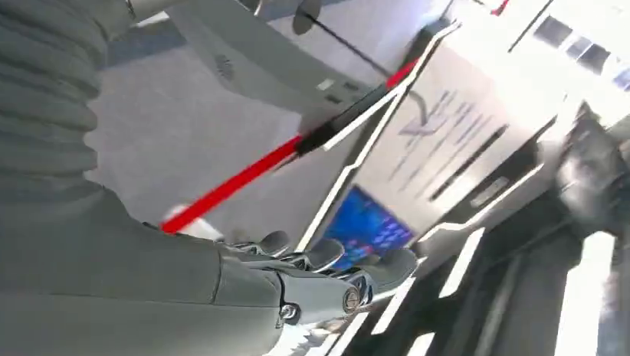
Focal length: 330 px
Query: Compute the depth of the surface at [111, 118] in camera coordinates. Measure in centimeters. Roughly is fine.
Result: The surface at [111, 118] sits about 156 cm away.
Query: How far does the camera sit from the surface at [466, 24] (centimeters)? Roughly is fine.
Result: Its depth is about 446 cm.
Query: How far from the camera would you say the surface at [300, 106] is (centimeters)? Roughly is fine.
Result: The camera is 102 cm from the surface at [300, 106].
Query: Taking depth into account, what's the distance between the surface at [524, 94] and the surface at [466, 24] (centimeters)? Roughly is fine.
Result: Around 124 cm, point to point.
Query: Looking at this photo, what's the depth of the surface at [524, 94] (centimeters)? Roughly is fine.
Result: I'd say 412 cm.
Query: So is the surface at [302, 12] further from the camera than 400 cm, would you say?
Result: no
